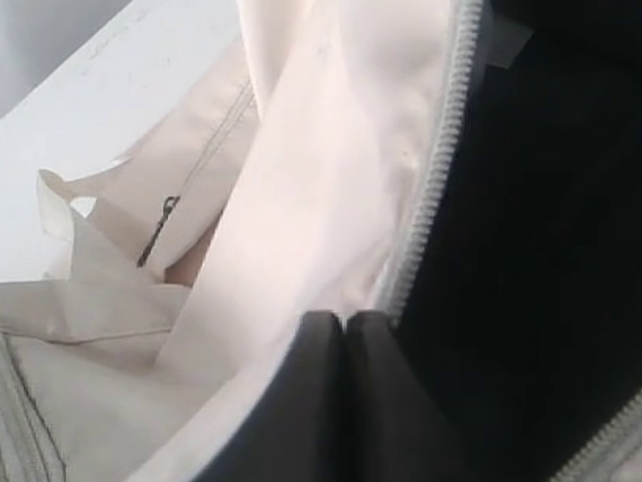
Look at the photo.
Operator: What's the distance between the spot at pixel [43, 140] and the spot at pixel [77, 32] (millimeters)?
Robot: 181 millimeters
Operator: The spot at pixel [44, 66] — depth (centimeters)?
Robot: 74.9 centimeters
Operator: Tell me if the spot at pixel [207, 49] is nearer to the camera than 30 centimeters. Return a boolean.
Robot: False
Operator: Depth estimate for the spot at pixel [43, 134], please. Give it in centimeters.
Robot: 63.1 centimeters
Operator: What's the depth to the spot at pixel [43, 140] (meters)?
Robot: 0.626 meters
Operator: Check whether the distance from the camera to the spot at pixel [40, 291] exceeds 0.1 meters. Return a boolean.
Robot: True
